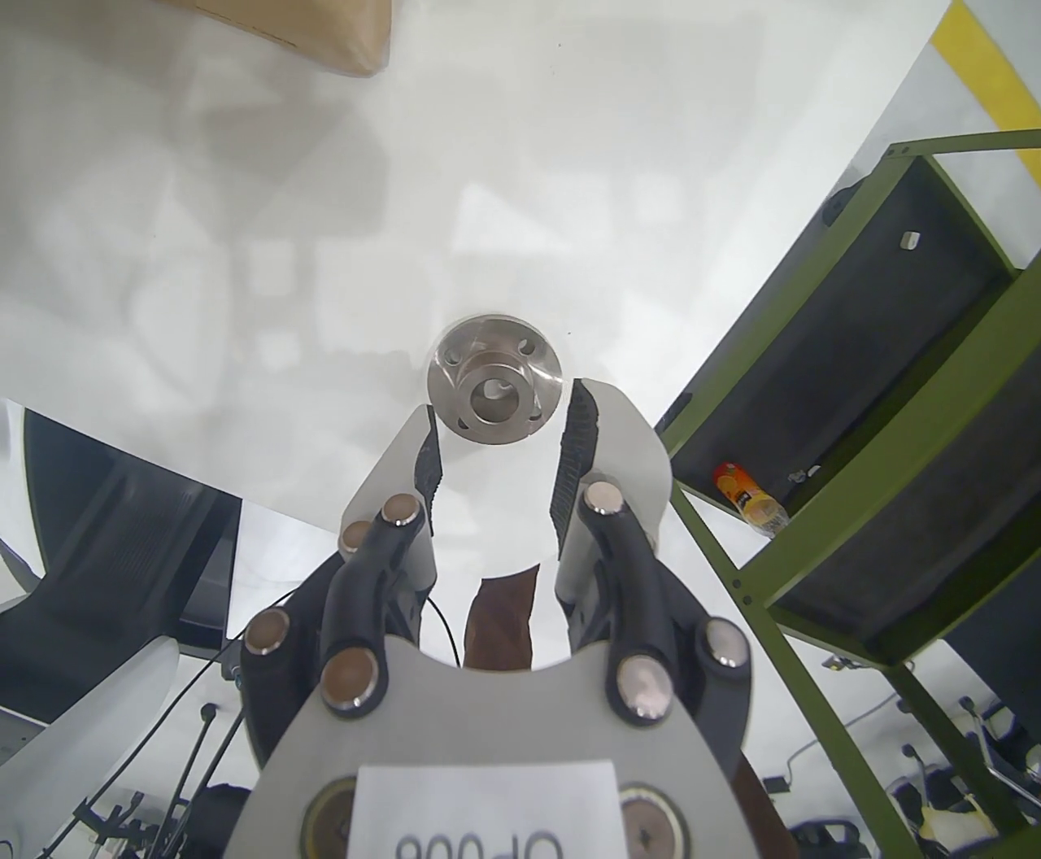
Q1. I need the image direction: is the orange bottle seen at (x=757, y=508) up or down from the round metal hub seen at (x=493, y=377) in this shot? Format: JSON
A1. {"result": "down"}

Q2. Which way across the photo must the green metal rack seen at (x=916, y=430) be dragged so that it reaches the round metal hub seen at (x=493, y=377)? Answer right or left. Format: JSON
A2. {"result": "left"}

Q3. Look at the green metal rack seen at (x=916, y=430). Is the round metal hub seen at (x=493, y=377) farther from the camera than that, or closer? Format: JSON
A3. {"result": "closer"}

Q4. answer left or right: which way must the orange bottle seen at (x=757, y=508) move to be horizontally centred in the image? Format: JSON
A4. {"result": "left"}

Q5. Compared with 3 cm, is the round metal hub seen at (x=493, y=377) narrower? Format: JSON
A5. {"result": false}

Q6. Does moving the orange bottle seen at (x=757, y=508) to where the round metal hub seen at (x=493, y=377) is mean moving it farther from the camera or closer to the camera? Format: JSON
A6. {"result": "closer"}

